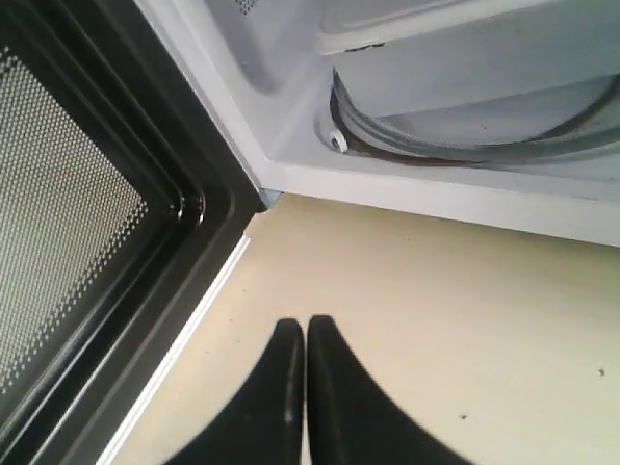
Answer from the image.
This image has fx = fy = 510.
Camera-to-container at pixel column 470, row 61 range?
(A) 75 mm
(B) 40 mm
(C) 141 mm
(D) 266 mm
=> D
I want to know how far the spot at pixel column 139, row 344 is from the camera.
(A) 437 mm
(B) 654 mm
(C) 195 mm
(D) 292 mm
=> D
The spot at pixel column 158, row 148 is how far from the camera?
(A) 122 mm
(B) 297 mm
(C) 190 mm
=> B
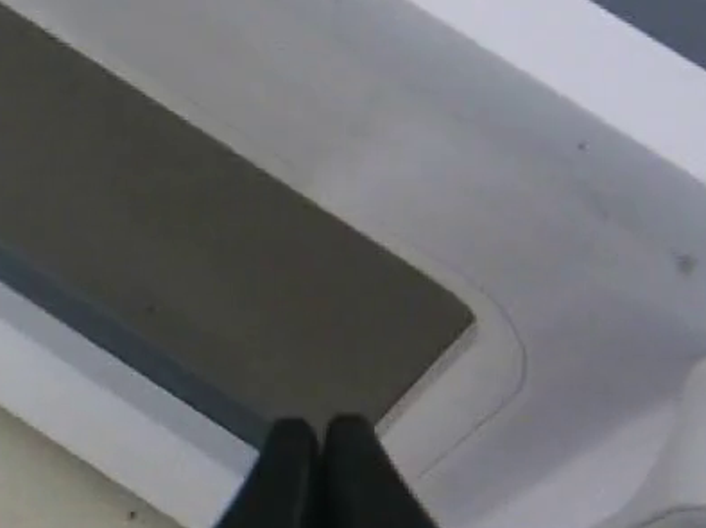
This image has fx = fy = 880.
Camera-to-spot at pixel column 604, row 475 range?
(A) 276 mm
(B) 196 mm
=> B
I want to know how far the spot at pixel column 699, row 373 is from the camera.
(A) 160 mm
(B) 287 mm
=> A
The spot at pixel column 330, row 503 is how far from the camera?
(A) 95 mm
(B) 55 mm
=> A
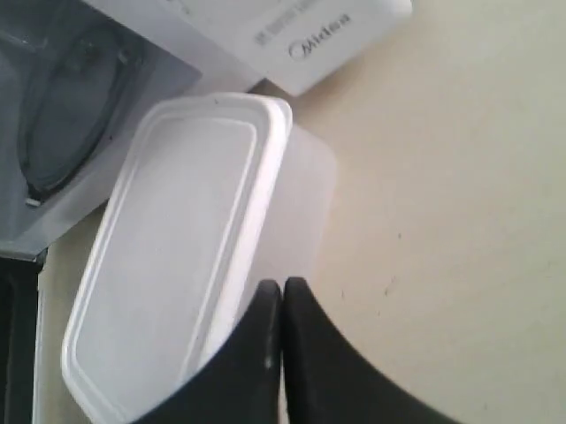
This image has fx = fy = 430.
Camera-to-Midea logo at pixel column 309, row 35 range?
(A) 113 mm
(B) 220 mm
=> B
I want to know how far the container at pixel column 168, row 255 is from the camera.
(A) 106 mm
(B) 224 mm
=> B
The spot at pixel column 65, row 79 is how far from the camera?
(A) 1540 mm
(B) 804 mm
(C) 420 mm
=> C
